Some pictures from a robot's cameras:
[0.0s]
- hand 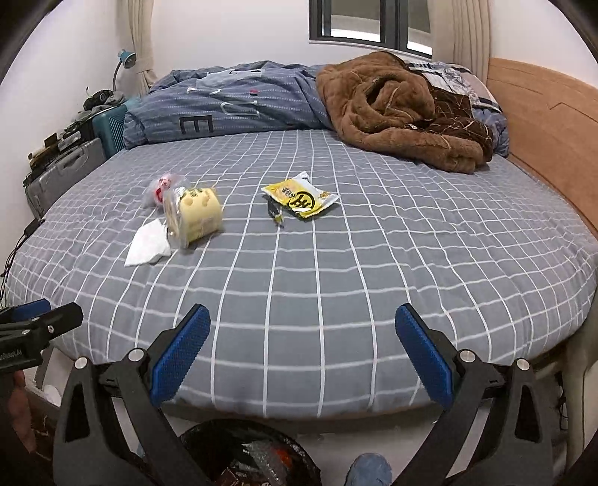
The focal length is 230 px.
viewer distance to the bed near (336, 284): 24.1 centimeters.
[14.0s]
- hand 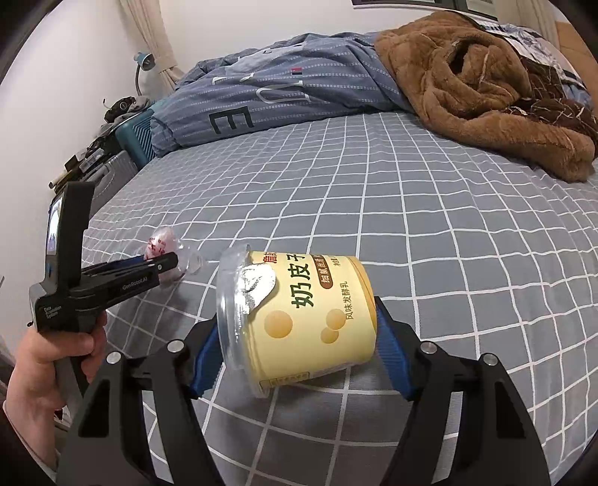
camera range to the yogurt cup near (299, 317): 9.2 centimeters.
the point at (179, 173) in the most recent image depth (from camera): 58.0 centimeters.
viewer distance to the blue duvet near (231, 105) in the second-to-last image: 75.0 centimeters.
